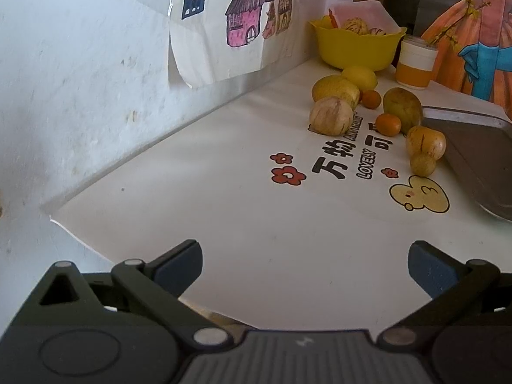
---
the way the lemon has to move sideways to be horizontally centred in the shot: left.
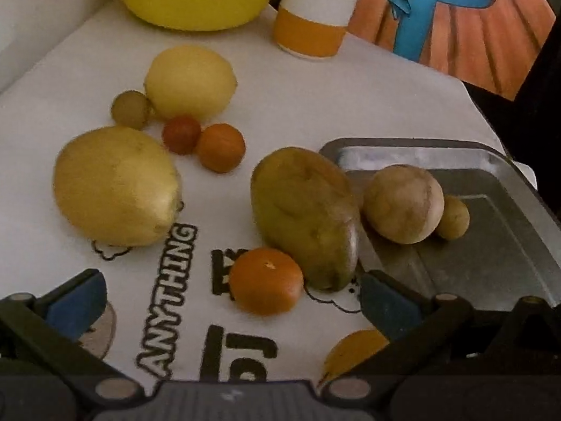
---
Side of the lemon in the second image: left.
